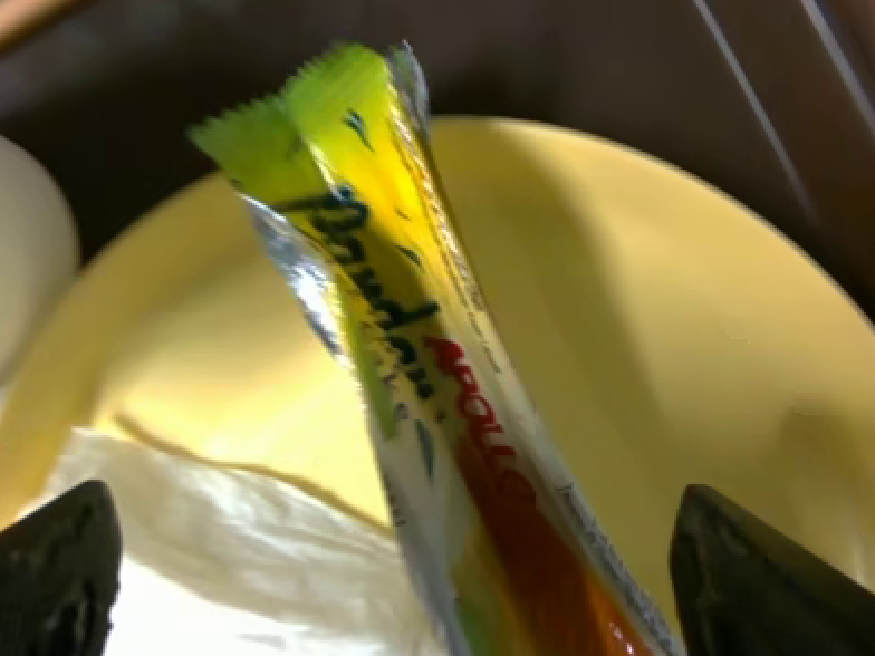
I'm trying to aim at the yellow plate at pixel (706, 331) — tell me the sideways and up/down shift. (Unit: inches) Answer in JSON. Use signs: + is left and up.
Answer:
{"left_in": -2.5, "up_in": 0.1}
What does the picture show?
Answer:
A close view of a colourful Apollo snack wrapper over a yellow plate, between two black gripper fingers.
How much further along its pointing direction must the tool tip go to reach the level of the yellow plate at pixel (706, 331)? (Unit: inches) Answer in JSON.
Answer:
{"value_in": 2.1}
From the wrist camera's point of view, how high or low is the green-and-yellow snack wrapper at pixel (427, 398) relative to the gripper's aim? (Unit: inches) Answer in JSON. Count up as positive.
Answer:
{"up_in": 0.3}
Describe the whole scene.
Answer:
A shiny green, yellow and red snack wrapper printed with "Pandan" and "APOLLO" is seen above a round, pale yellow plate. A crumpled white sheet, like a napkin or paper, lies at the lower left, and a rounded white object sits at the left edge. The background is dark, and two black gripper fingers show at the lower corners.
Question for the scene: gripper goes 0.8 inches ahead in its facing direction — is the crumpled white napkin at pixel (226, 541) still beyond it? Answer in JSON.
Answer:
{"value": true}
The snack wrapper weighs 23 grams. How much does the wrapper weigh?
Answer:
23 grams
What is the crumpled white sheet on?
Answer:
The crumpled white sheet is on the yellow plate.
